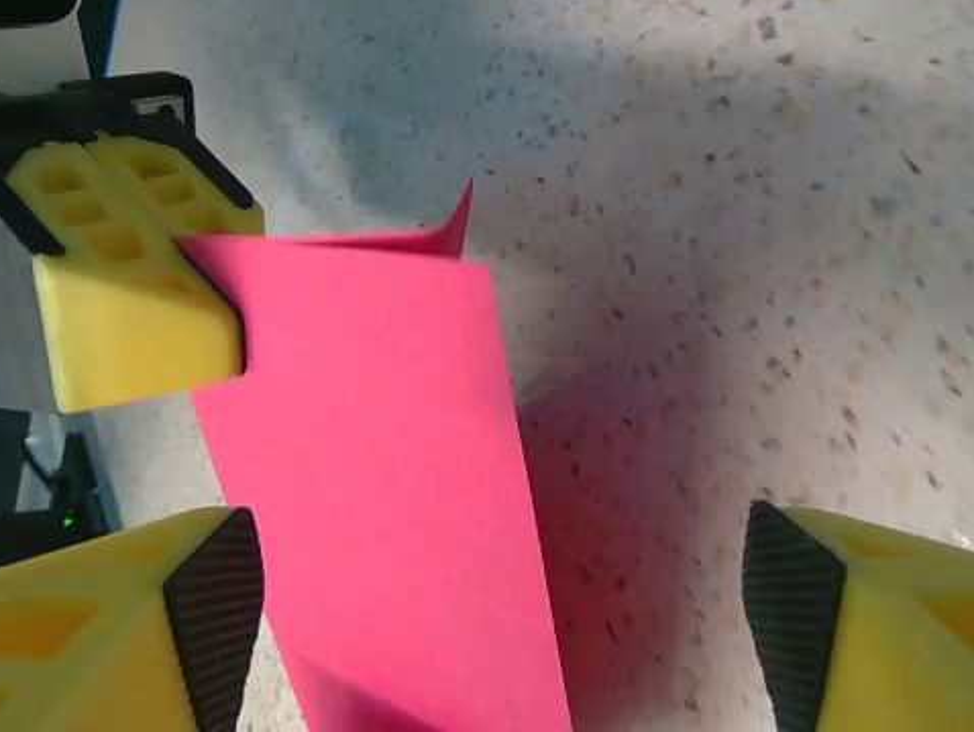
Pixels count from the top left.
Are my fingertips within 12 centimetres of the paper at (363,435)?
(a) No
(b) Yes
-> (b) Yes
